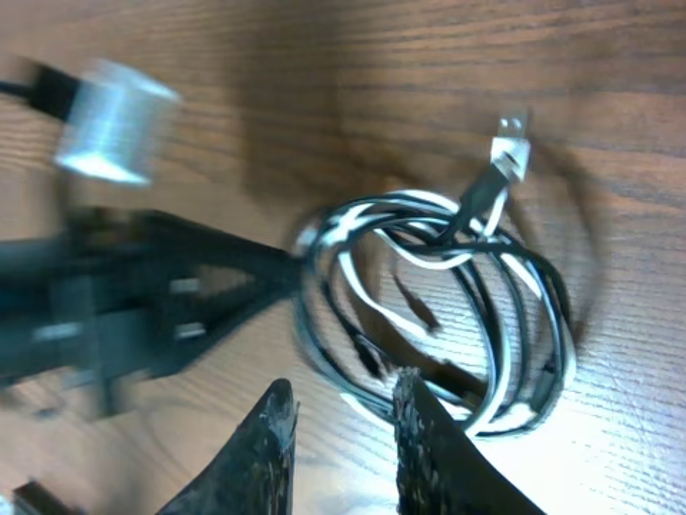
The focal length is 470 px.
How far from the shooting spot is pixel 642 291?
207 millimetres

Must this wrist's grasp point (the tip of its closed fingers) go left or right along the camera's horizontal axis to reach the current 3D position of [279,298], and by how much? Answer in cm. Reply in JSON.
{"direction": "left", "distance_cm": 2.9}

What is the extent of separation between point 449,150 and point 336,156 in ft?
0.234

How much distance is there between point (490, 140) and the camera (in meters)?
0.235

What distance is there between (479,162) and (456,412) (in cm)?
13.6

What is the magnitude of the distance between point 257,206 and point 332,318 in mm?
94

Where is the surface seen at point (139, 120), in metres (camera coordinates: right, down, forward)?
(-0.075, -0.051, 0.169)

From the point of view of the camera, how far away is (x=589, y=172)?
213mm

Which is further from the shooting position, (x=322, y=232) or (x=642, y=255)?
(x=322, y=232)

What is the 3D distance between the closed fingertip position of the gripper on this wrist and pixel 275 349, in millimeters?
240

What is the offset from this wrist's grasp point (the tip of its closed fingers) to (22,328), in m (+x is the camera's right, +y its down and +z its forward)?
(-0.116, -0.008, 0.073)

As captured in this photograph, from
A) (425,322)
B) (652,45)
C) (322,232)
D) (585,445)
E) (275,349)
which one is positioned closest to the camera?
(652,45)

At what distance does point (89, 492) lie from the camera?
1.626 ft

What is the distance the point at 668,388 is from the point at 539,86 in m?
0.148

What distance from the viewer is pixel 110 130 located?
0.165 metres

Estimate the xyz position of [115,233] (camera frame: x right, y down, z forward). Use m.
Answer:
(-0.097, -0.010, 0.195)

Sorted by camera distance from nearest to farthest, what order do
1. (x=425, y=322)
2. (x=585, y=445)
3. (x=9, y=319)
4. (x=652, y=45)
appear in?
(x=9, y=319)
(x=652, y=45)
(x=585, y=445)
(x=425, y=322)

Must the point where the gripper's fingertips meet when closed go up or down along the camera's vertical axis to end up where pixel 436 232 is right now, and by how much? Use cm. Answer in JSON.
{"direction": "up", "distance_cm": 4.8}

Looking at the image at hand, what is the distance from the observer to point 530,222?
22.9 centimetres

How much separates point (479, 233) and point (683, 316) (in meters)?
0.093

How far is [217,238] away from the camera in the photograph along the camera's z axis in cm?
21.9

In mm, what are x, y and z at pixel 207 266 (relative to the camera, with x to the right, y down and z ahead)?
(-58, 4, 199)

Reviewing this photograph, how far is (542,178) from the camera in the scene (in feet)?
0.735

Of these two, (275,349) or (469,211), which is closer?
(469,211)

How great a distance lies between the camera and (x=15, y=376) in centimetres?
17.2

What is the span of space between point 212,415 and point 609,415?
0.928 ft

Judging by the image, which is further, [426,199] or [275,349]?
[275,349]
